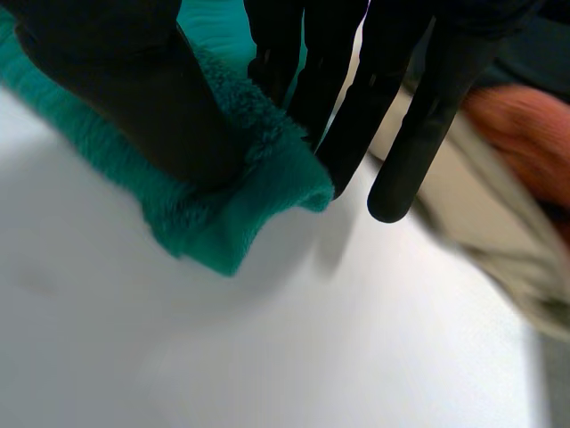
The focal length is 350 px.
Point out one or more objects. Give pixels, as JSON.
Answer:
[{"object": "green towel", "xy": [241, 209]}]

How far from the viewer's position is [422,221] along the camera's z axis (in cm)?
20.5

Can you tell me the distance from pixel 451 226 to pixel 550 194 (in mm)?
57

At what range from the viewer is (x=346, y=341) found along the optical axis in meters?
0.143

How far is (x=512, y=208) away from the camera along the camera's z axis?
0.650ft

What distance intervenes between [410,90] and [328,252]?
0.384ft

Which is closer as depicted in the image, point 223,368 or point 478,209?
point 223,368

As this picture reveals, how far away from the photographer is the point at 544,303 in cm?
22.2

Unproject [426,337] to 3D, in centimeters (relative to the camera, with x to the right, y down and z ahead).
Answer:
(6.9, 6.1, 16.8)

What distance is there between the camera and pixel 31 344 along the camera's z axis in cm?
9.2

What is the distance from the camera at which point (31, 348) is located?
9.2cm

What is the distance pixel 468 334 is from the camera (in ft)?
0.611

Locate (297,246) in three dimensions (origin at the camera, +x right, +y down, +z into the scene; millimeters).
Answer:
(6, 15, 145)

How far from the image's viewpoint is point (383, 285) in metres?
0.164

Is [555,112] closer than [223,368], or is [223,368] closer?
[223,368]

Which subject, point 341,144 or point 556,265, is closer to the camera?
point 341,144

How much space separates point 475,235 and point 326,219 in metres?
0.103

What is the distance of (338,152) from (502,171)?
4.66 inches
